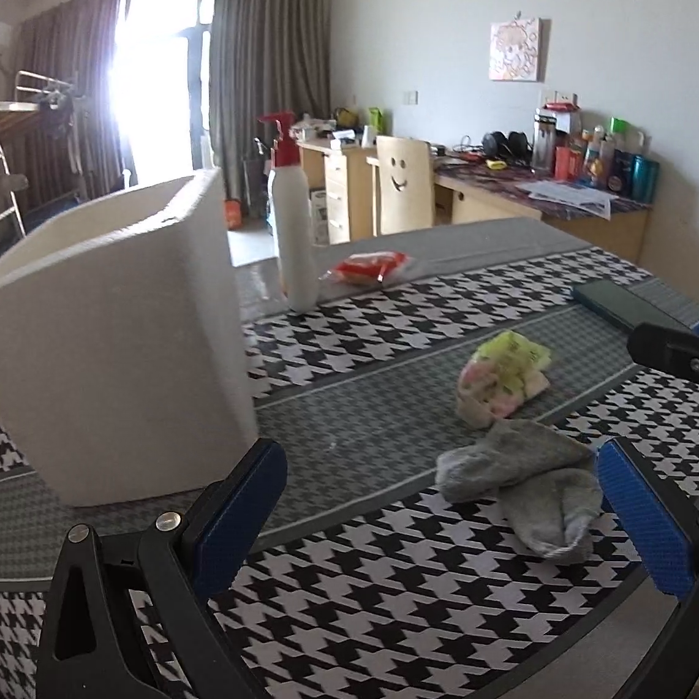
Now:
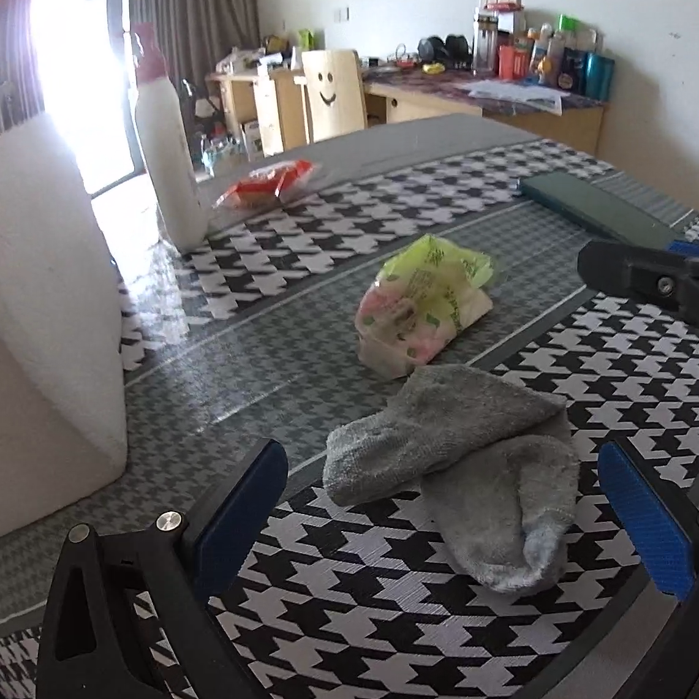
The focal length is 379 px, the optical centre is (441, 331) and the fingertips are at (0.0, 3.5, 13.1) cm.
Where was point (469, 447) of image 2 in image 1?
[532, 471]
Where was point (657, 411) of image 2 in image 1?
[662, 463]
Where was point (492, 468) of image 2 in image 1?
[545, 487]
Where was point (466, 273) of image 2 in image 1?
[531, 360]
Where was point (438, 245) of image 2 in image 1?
[515, 337]
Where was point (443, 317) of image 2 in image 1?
[515, 389]
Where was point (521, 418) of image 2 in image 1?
[567, 456]
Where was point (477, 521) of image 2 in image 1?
[535, 517]
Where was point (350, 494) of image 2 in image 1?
[456, 492]
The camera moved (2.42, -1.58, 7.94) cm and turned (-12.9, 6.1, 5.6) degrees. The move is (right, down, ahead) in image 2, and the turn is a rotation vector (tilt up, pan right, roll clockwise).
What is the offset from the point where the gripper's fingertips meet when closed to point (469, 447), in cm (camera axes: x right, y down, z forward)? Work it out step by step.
Match in image 1: (532, 471)
Lens distortion: too large to triangulate
Estimated depth ≈ 13.9 cm
Right of the camera ≈ 1.1 cm
Down from the camera ≈ 4.4 cm
From the fingertips = (right, down, depth) − fingertips = (1.1, 4.4, 13.9) − (0.0, 3.5, 13.1) = (1.1, 0.9, 0.8) cm
Between the fingers? maybe
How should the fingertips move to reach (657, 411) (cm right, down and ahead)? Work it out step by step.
Match in image 1: (662, 463)
Lens distortion: too large to triangulate
Estimated depth ≈ 16.7 cm
Right of the camera ≈ 11.0 cm
Down from the camera ≈ 4.1 cm
From the fingertips = (right, down, depth) − fingertips = (11.0, 4.1, 16.7) − (0.0, 3.5, 13.1) = (11.0, 0.6, 3.6) cm
Between the fingers? no
